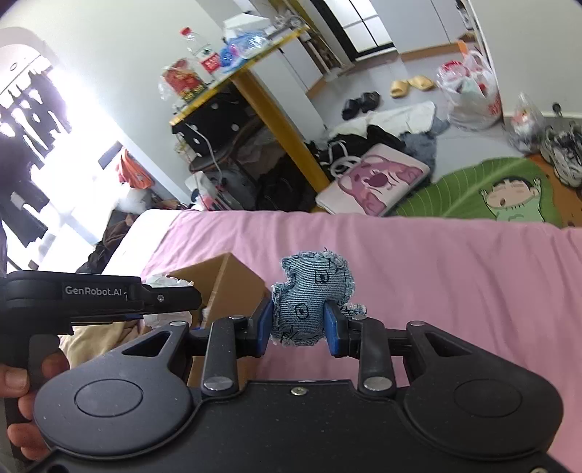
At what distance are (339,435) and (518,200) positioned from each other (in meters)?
0.923

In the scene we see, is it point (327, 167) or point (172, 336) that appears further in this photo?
point (327, 167)

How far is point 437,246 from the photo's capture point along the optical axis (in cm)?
26.1

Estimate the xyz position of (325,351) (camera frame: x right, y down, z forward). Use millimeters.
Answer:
(28, 118, 266)

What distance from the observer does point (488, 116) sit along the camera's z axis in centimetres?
82.5

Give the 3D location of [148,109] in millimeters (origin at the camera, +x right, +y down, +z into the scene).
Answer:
(-857, -736, 1229)

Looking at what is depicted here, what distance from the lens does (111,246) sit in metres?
1.715

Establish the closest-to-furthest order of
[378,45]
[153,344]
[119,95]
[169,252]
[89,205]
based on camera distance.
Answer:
[153,344], [169,252], [119,95], [89,205], [378,45]

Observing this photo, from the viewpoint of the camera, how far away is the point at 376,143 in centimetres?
111.5

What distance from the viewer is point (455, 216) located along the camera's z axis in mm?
761

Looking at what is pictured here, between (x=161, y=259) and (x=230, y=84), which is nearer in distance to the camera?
(x=161, y=259)

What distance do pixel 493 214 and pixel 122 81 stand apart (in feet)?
5.959

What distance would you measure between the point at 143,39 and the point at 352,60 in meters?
2.169

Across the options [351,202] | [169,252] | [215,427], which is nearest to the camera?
[215,427]

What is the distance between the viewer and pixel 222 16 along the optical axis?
1031mm

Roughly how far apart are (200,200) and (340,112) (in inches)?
45.07

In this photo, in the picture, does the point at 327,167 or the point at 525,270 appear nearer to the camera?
the point at 525,270

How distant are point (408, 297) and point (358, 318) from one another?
178mm

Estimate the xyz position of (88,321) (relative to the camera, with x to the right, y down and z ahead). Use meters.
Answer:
(-0.105, 0.041, 0.100)

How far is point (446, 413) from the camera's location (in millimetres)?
42

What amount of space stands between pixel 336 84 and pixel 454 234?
95.83 inches

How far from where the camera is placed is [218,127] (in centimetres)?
117.5

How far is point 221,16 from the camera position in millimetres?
1027
